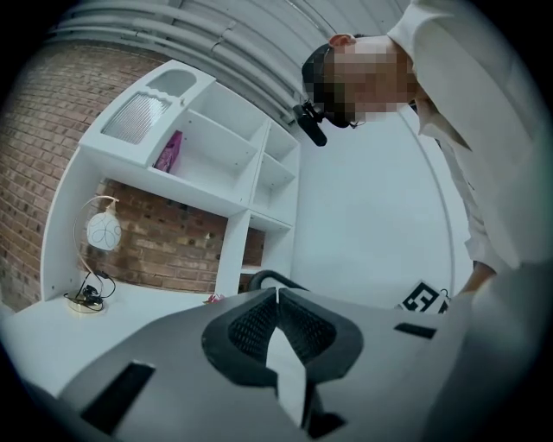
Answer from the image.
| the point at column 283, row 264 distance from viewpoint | 69.3 cm |
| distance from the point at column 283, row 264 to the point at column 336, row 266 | 28.9 cm |
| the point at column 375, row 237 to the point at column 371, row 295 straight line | 27.5 cm |
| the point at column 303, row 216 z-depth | 92.8 cm |
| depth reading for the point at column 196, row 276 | 63.7 cm |
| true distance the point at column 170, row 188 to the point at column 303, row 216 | 79.9 cm |
